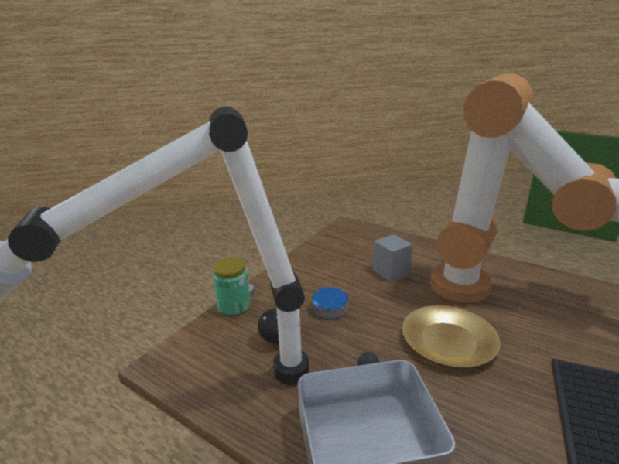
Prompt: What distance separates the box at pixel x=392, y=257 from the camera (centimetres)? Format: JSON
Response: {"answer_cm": 108}

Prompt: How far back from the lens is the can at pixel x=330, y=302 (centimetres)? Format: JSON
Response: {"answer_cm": 98}

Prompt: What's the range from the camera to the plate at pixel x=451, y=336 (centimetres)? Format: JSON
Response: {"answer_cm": 91}

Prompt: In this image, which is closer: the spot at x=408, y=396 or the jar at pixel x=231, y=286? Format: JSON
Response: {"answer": "spot at x=408, y=396"}

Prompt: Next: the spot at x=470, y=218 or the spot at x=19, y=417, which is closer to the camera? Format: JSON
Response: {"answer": "spot at x=470, y=218"}

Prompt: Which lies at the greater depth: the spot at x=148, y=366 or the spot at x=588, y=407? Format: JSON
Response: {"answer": "spot at x=148, y=366"}

